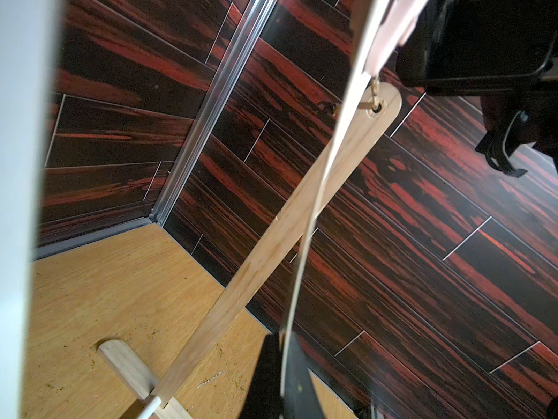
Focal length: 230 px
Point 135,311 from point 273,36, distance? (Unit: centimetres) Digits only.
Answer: 54.7
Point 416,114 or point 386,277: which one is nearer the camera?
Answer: point 416,114
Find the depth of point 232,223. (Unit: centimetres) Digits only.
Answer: 58.0
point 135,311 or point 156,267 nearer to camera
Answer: point 135,311
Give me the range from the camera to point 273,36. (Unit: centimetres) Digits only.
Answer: 46.9
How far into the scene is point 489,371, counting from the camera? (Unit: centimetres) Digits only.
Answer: 48.0
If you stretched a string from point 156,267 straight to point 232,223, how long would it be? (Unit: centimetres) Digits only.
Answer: 18.9
